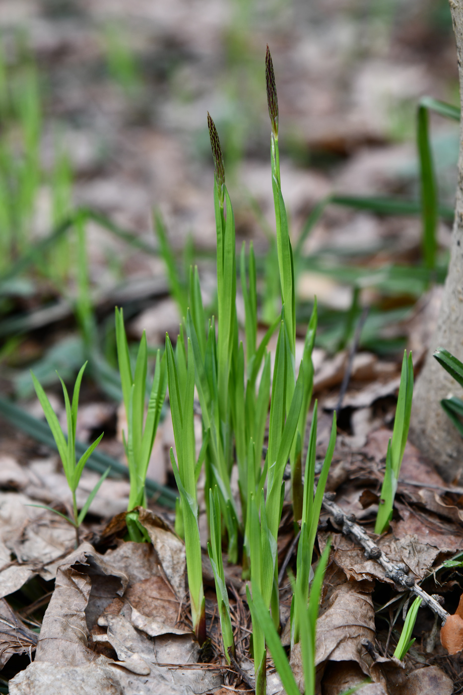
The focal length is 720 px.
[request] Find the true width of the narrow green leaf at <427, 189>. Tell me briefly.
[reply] Looks like 0.9 centimeters.
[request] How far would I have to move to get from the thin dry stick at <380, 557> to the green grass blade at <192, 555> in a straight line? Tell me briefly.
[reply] Estimated: 6.7 centimeters.
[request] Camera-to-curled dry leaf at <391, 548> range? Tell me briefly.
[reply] 26.4 centimeters, roughly.
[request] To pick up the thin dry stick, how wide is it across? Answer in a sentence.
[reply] I'd put it at 0.4 centimeters.
